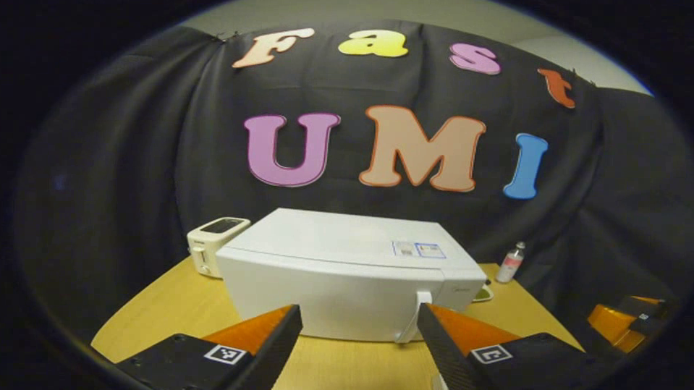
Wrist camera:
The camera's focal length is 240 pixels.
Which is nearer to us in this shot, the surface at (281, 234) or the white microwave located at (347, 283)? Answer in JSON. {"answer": "white microwave located at (347, 283)"}
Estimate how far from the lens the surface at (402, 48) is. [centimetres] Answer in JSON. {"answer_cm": 57.6}
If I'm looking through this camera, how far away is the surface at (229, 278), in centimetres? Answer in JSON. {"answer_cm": 30.5}
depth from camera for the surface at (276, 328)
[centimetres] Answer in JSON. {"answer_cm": 9.6}
